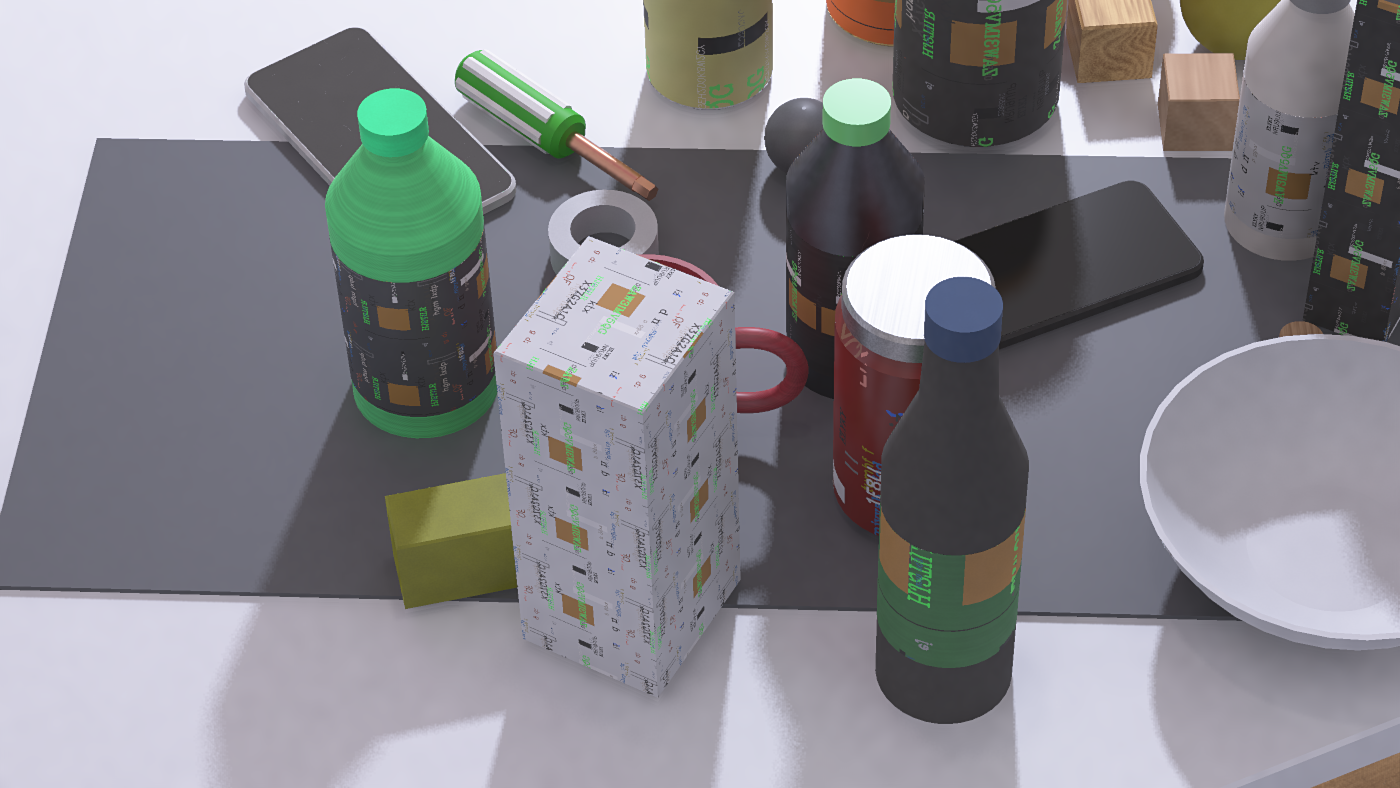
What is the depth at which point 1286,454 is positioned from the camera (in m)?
1.467

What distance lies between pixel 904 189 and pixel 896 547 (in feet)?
0.631

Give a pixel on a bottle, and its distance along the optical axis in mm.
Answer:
(843, 212), 1421 mm

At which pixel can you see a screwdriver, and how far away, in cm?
(537, 115), 160.8 cm

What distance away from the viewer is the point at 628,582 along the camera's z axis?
4.400 feet

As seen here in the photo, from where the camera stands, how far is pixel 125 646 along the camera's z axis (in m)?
1.422

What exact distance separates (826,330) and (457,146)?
0.250 meters

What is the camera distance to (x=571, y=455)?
4.261ft

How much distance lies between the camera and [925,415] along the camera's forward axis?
4.155ft

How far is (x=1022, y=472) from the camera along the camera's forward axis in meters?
1.290

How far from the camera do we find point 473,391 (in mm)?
1488

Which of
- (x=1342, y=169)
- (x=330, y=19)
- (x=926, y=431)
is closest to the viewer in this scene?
(x=926, y=431)

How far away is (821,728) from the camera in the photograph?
1383 mm

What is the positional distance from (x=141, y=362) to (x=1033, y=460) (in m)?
0.428

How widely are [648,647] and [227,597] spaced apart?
20.4 centimetres

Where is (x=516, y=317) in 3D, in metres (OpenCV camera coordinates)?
(-0.089, -0.037, 1.548)

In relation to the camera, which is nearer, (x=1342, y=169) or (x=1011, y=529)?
(x=1011, y=529)

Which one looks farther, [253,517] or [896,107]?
[896,107]

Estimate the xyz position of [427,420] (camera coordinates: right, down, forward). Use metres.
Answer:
(-0.127, 0.012, 1.488)
